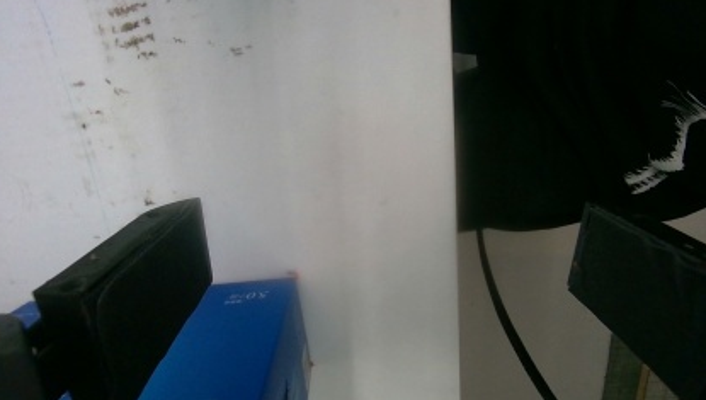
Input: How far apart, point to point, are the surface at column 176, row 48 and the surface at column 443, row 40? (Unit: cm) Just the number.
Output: 20.3
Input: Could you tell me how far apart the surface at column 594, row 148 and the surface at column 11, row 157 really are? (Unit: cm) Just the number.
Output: 54.0
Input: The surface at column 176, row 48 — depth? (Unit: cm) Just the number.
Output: 27.8
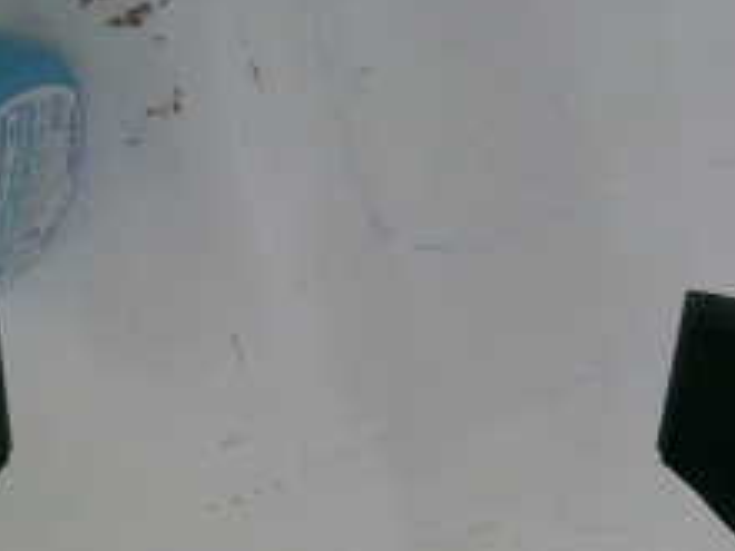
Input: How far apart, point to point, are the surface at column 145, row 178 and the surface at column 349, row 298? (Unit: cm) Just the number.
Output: 9.1
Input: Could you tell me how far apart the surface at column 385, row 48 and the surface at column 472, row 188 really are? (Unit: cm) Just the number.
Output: 6.3
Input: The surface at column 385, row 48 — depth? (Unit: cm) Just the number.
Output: 26.8
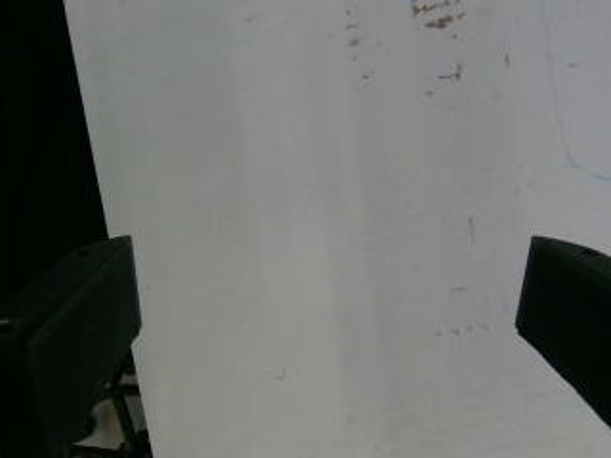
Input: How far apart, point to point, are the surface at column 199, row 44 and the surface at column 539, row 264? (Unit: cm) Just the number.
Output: 24.8
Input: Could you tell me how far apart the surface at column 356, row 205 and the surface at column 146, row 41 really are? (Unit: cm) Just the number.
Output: 17.6
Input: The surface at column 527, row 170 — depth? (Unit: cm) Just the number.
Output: 26.5
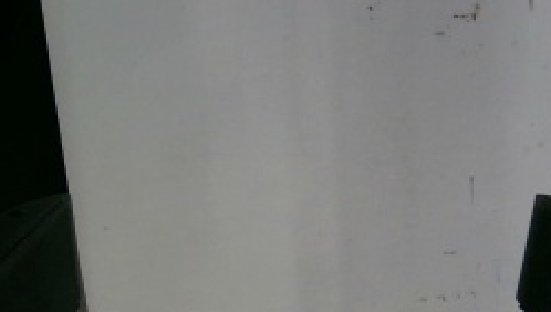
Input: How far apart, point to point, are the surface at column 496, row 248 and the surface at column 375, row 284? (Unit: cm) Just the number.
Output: 7.4
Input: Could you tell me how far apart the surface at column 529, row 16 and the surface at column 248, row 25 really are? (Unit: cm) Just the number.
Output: 15.6
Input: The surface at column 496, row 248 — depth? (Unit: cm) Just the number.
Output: 28.5
